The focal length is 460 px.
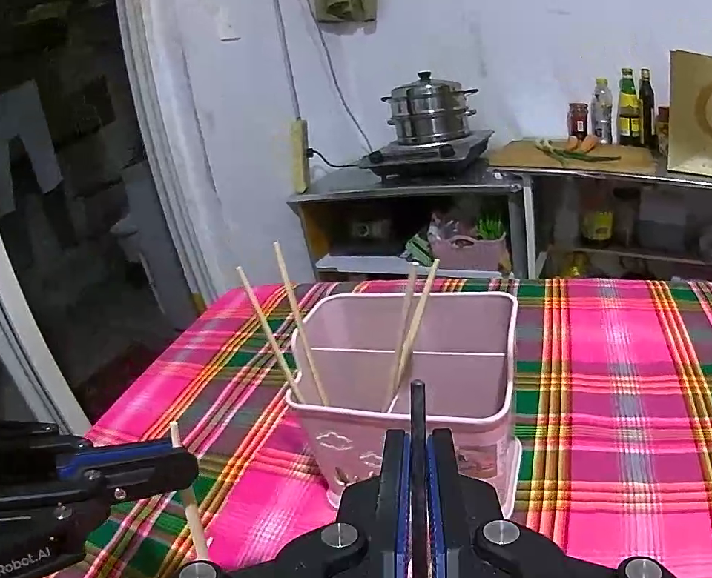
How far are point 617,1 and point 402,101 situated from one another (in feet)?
2.625

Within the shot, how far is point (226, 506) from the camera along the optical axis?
13.89 inches

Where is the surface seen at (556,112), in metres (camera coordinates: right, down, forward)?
(0.656, -0.615, 1.358)

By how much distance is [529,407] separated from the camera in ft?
1.256

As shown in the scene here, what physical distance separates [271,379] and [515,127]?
4.340 ft

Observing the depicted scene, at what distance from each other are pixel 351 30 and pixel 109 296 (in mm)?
2251

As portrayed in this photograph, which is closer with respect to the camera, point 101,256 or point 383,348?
point 383,348

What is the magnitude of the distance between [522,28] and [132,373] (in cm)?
218.7

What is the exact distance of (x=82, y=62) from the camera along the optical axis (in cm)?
226.7

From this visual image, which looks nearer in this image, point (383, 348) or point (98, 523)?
point (98, 523)

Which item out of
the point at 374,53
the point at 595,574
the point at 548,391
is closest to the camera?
the point at 595,574

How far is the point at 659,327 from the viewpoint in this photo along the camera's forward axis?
0.433 m

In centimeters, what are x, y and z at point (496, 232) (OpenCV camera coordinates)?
(38.8, -16.3, 122.7)

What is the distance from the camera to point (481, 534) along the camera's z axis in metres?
0.072

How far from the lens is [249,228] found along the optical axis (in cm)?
134.5

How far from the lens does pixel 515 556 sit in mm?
65

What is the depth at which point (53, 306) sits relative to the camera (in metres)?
2.408

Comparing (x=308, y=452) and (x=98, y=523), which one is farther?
(x=308, y=452)

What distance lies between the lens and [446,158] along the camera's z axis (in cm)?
118.4

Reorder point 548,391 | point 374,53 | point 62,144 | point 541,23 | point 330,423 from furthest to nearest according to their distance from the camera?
point 62,144 → point 374,53 → point 541,23 → point 548,391 → point 330,423

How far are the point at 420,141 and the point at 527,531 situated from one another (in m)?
1.363

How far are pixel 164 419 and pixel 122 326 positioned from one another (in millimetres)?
2359

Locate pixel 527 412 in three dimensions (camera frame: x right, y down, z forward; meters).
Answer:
(0.153, 0.110, 0.379)
